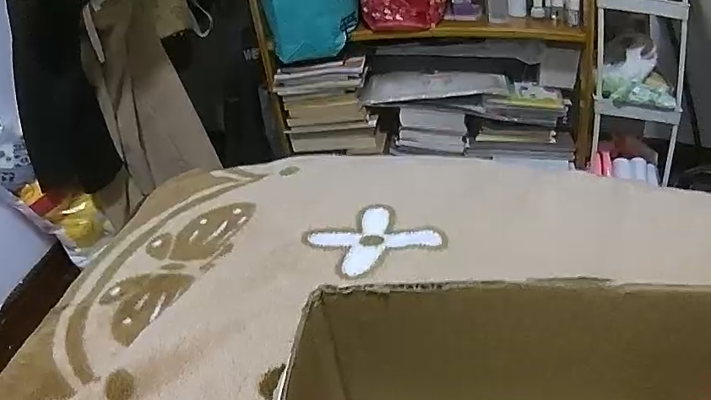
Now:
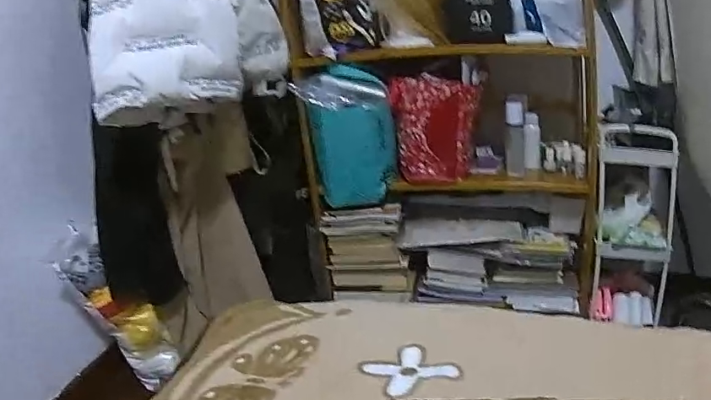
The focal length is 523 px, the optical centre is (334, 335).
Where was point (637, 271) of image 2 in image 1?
[639, 135]
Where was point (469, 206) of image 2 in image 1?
[445, 56]
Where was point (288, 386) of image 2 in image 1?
[211, 270]
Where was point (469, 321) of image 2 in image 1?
[450, 174]
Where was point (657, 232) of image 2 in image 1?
[664, 90]
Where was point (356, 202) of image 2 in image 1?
[312, 55]
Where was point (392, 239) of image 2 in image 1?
[356, 95]
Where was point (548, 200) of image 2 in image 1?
[537, 49]
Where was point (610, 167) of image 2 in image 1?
[609, 14]
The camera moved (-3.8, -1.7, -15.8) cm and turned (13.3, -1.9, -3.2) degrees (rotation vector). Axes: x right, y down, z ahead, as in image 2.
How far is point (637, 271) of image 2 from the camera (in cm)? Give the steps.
In image 1: (639, 135)
Lens distortion: too large to triangulate
Depth by eye ≈ 122.6 cm
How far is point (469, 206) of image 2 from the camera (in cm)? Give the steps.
In image 1: (445, 56)
Lens distortion: too large to triangulate
Depth by eye ≈ 124.0 cm
